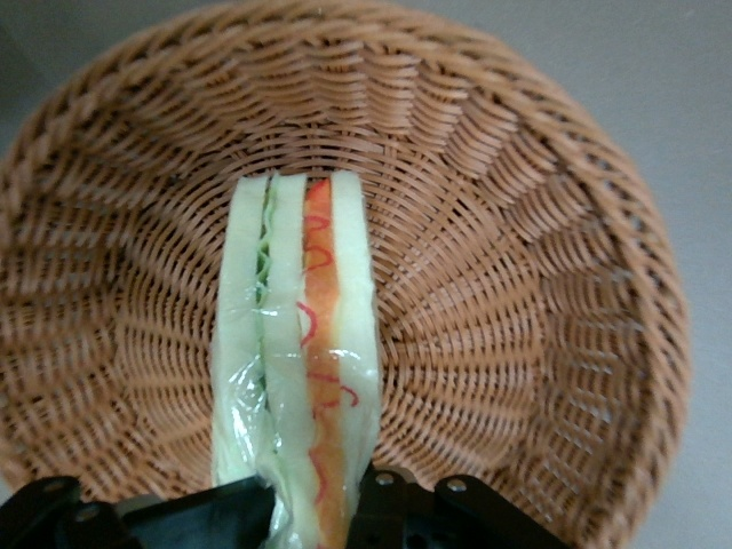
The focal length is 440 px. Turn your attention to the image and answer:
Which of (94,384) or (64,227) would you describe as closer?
(64,227)

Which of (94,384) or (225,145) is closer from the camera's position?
(225,145)

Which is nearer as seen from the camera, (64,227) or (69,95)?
(69,95)

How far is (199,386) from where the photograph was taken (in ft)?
0.75

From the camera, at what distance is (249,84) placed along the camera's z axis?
170 mm

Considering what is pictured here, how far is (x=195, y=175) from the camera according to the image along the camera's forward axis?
0.663 feet

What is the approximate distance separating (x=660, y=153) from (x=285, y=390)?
0.643 feet

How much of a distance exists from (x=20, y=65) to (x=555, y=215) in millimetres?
257

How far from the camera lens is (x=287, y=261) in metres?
0.15

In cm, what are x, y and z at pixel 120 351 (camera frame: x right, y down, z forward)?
(-12.8, 3.7, 22.6)

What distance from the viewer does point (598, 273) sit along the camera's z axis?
174 mm

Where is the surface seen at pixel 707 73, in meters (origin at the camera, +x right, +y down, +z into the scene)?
(0.149, -0.091, 0.195)

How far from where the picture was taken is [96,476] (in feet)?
0.72

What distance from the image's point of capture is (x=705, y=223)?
0.21 meters

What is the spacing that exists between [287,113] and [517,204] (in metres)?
0.10

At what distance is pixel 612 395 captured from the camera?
18.3cm

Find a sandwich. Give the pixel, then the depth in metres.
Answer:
(301, 365), 0.139 metres

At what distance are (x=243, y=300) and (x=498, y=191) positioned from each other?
11.4cm
